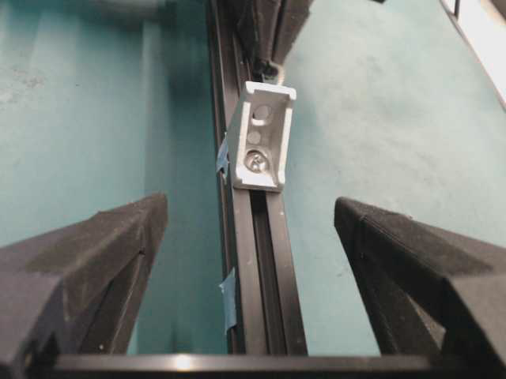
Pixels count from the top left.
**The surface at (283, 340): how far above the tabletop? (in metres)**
0.033 m

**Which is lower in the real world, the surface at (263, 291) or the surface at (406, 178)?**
The surface at (406, 178)

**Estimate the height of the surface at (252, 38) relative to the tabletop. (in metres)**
0.047 m

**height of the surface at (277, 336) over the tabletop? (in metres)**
0.033 m

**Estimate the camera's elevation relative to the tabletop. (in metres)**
0.172 m

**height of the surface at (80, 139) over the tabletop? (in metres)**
0.000 m

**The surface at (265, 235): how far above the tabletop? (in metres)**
0.032 m

